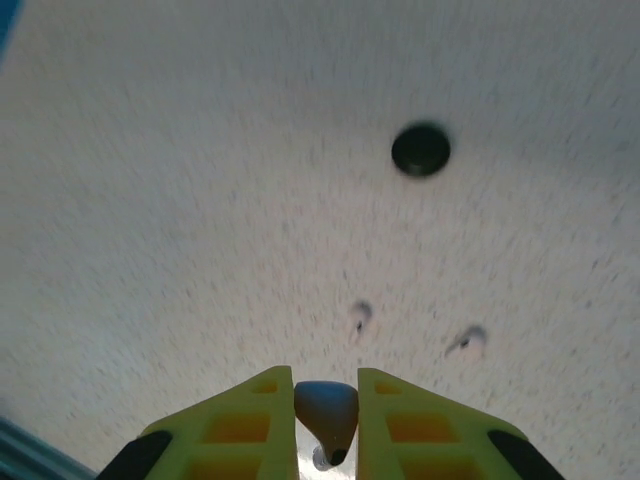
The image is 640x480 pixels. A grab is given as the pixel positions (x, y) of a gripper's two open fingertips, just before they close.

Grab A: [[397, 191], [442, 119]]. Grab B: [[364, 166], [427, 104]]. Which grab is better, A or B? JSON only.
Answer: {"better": "A", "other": "slips"}

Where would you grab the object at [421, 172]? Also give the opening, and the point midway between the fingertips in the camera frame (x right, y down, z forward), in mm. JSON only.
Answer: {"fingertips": [[380, 158], [462, 152]], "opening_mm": 69, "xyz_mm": [86, -77, 340]}

